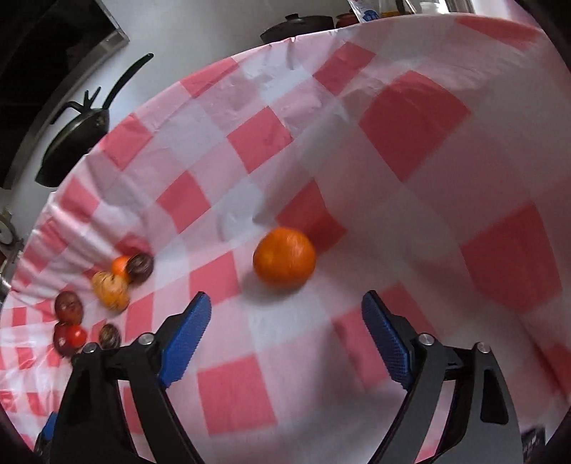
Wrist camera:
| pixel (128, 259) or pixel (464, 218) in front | Pixel (464, 218) |
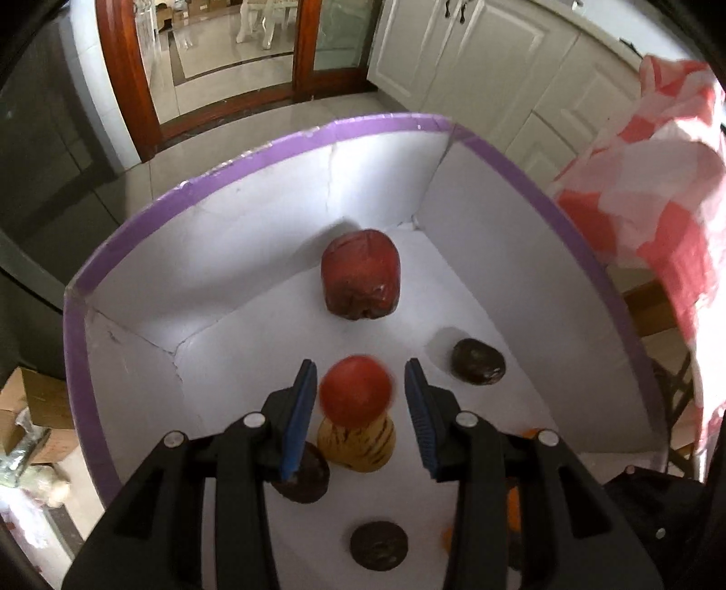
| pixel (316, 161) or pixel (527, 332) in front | Pixel (316, 161) |
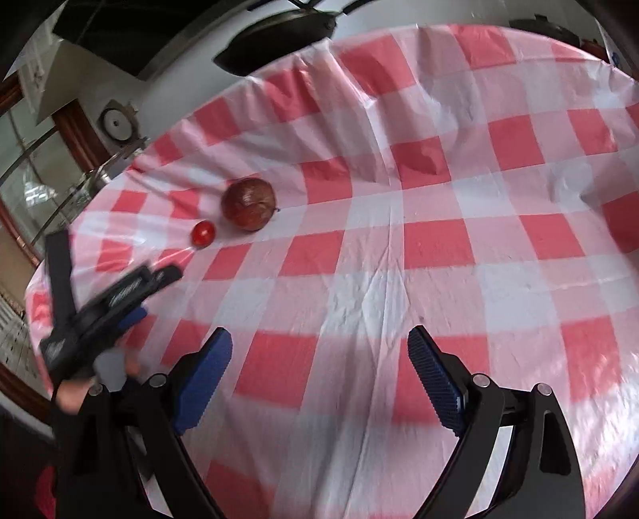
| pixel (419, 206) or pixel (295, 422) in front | Pixel (295, 422) |
